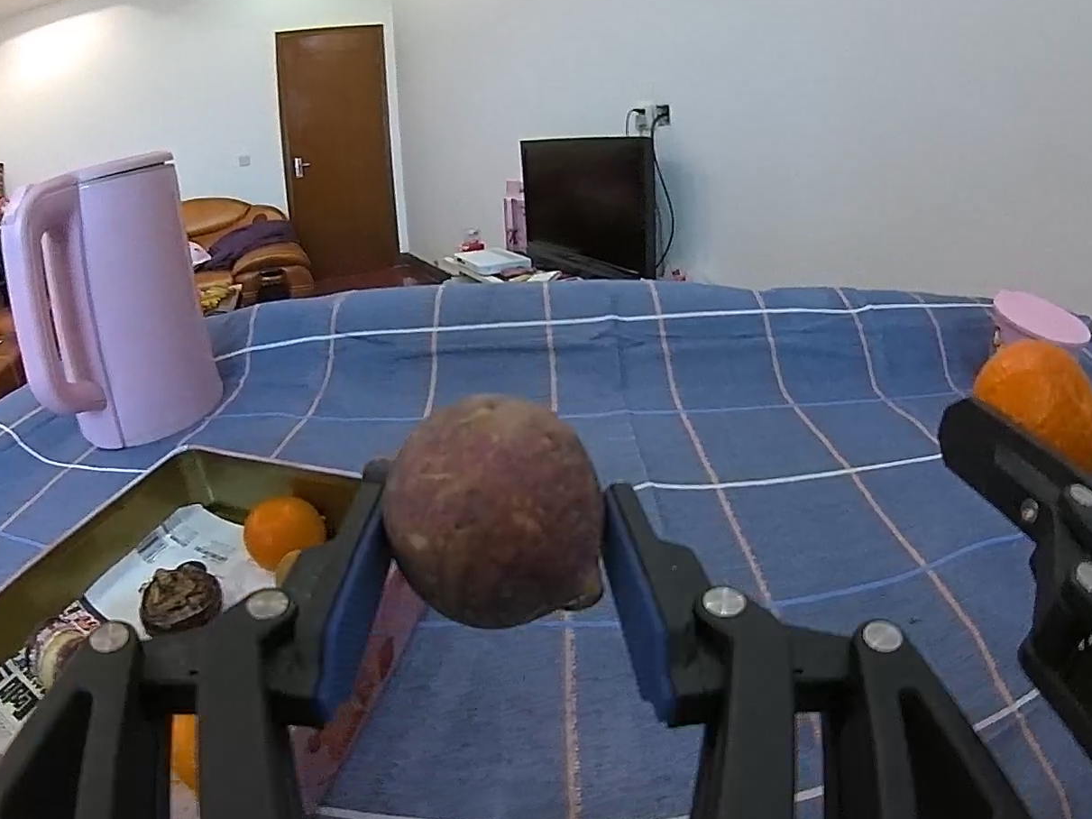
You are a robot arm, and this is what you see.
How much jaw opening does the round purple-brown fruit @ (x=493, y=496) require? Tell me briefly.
To grasp the round purple-brown fruit @ (x=493, y=496), the gripper must open about 41 mm.

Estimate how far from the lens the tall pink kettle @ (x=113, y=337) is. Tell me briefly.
From where the picture was taken, the tall pink kettle @ (x=113, y=337) is about 330 mm away.

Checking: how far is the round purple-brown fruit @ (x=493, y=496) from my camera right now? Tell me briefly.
In this image, the depth of the round purple-brown fruit @ (x=493, y=496) is roughly 92 mm.

